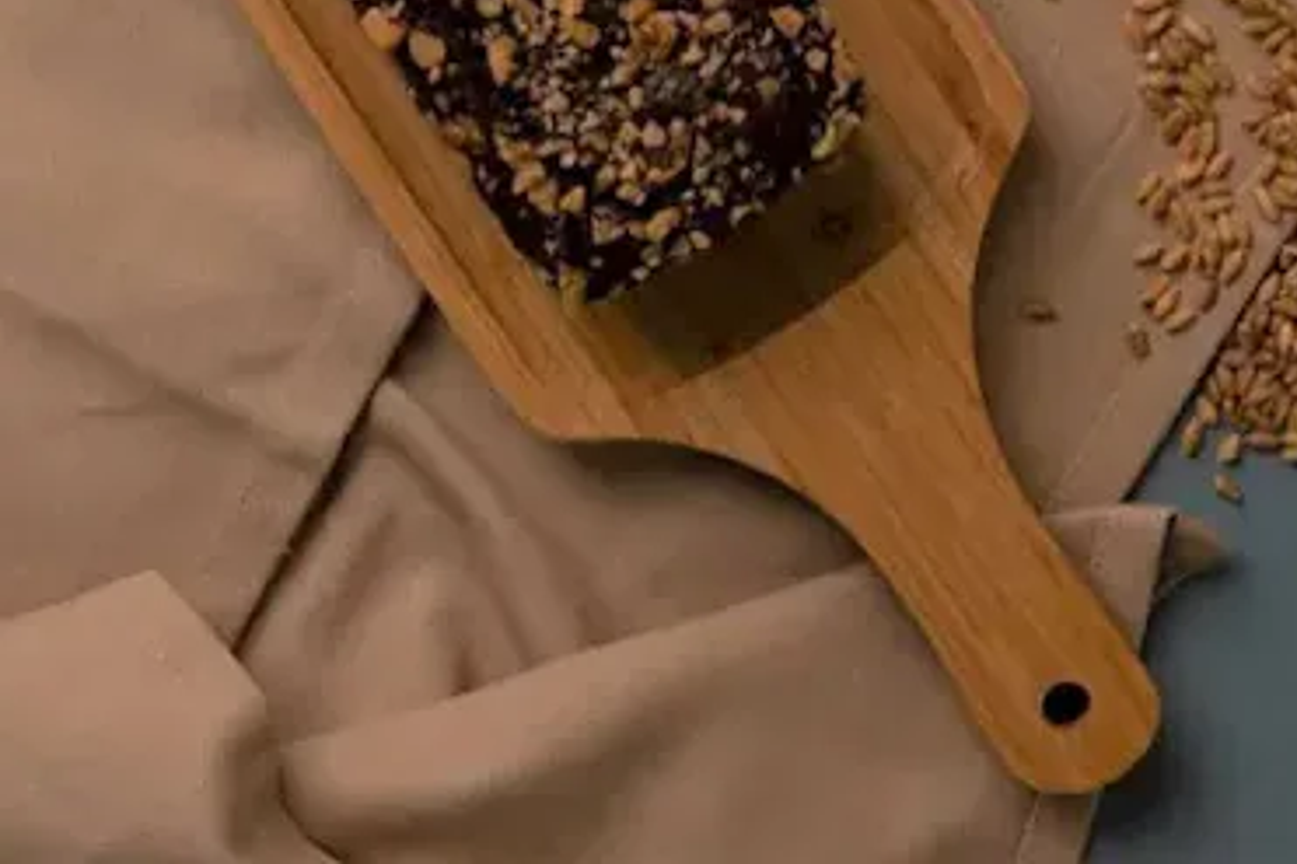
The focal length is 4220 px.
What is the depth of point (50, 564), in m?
0.855
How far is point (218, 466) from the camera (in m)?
0.859
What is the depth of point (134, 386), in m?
0.858
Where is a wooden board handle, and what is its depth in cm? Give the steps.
Position in the image: (970, 550)
Opposite edges: (844, 299), (1102, 781)
Size in the image = sqrt((1102 - 844)**2 + (781 - 299)**2) = 547 px
True size ~ 11.0 cm
Distance from the camera = focal length * true size / size in the image = 4220 * 11.0 / 547 = 84.9 cm
